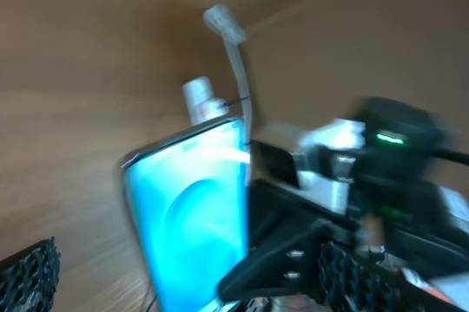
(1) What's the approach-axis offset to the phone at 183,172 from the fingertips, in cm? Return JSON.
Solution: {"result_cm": 5.2}
